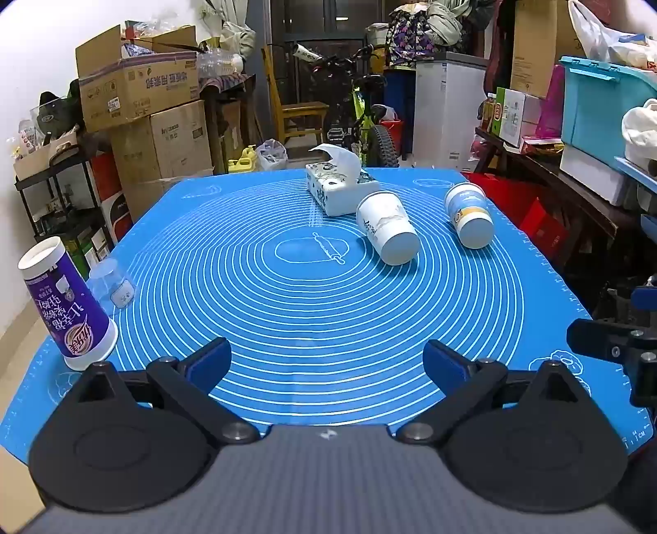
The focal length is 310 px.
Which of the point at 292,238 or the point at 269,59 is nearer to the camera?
the point at 292,238

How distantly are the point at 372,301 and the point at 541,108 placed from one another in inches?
36.66

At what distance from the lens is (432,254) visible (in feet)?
1.234

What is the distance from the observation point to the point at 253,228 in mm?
446

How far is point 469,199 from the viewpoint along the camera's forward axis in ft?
1.240

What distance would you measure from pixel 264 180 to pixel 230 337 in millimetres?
417

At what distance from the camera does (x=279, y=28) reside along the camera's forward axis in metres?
2.083

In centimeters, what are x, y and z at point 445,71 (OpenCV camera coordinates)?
(56.2, -95.5, 118.8)

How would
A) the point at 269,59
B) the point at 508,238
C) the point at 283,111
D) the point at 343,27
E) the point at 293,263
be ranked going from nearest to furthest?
the point at 293,263
the point at 508,238
the point at 269,59
the point at 283,111
the point at 343,27

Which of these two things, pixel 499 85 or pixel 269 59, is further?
pixel 269 59

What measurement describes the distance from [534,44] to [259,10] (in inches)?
77.74

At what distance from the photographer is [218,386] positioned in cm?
22.9

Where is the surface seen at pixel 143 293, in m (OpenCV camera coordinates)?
(-0.229, 0.032, 0.326)

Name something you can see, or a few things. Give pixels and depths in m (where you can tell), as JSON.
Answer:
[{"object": "tissue box", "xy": [338, 185], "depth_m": 0.442}, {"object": "blue-and-white cup", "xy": [469, 215], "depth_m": 0.362}, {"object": "purple cup", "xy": [67, 302], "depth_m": 0.201}, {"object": "white paper cup", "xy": [386, 229], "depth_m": 0.336}, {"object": "blue mat", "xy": [311, 312], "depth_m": 0.300}, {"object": "small clear cup", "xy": [111, 284]}]

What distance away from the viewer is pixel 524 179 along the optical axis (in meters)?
1.017

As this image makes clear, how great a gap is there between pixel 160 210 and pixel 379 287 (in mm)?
447

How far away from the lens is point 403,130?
2.074 meters

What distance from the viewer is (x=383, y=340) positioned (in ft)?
0.883
